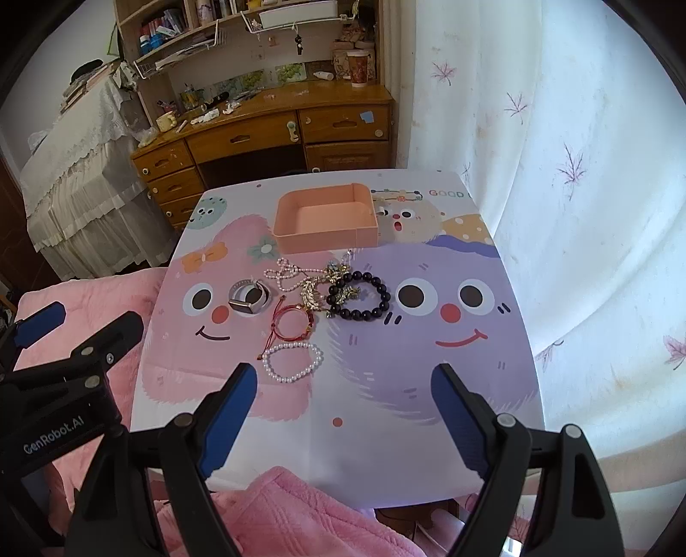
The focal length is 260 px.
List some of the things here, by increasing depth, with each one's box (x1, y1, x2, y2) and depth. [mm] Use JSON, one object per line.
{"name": "black bead bracelet", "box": [326, 271, 391, 321], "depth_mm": 380}
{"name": "smartwatch", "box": [228, 279, 270, 314], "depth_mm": 413}
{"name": "orange plastic box", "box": [273, 183, 378, 254], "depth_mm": 493}
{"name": "wooden desk", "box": [132, 81, 392, 228], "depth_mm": 831}

